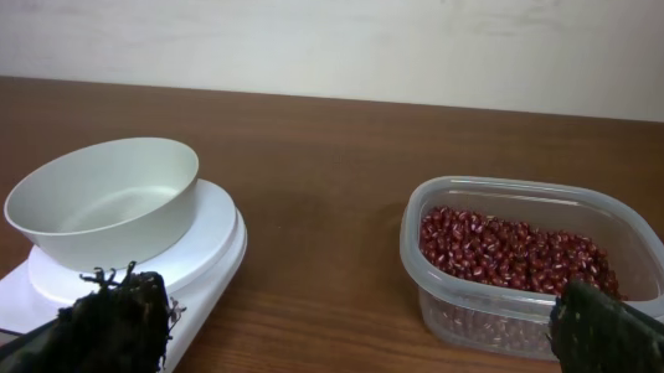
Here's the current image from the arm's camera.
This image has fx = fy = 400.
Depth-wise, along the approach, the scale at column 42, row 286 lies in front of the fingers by 5 in.
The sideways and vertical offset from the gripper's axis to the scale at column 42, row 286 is 8 in to the left and 5 in down.
